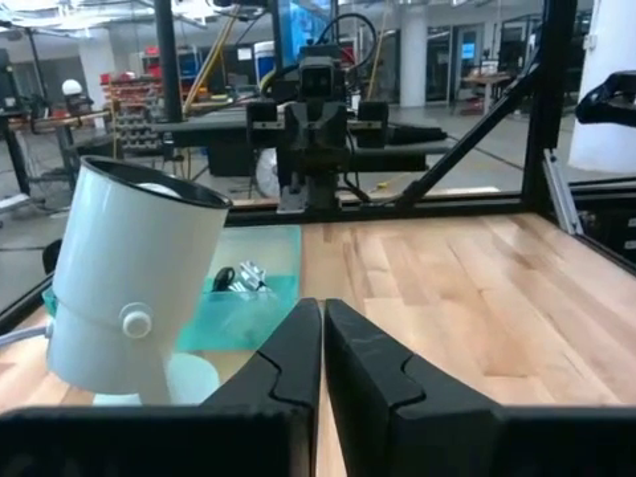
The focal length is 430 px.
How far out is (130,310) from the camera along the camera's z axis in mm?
268

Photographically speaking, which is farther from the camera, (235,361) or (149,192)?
(235,361)

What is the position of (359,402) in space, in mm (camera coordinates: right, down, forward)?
(7, 28, 73)

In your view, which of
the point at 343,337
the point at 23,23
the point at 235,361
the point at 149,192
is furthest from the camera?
the point at 23,23

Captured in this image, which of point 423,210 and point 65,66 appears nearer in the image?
point 423,210

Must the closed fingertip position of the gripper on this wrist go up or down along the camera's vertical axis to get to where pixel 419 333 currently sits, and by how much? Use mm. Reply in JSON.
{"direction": "down", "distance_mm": 83}

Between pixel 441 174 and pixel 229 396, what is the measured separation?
78.2 cm

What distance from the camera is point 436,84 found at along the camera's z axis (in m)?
4.185

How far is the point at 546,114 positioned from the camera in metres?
0.729

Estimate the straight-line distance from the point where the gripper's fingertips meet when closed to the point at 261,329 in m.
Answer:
0.342

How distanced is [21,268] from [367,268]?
2.648m

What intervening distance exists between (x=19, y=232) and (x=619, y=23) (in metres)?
4.118

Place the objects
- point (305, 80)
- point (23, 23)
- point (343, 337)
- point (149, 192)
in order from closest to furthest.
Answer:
1. point (343, 337)
2. point (149, 192)
3. point (305, 80)
4. point (23, 23)

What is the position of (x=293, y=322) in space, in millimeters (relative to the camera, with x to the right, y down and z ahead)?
(-5, 17, 88)

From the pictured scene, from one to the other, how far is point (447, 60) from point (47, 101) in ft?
12.269

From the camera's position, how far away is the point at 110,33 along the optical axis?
12.540 feet

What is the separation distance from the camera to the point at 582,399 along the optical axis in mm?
380

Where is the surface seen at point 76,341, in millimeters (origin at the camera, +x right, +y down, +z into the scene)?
(-162, 69, 273)

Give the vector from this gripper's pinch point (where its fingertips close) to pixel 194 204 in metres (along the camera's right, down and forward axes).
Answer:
(-0.082, -0.042, 0.165)

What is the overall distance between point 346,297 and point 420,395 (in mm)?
489

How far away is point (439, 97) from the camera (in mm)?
4234

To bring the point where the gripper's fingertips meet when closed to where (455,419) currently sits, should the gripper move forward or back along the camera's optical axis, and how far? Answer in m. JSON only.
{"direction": "back", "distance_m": 0.067}

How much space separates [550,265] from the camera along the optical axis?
1.982 feet

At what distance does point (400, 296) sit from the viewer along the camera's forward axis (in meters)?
0.547

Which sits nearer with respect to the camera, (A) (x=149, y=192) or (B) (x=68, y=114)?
(A) (x=149, y=192)

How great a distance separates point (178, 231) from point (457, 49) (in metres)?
4.395

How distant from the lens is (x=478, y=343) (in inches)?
17.95
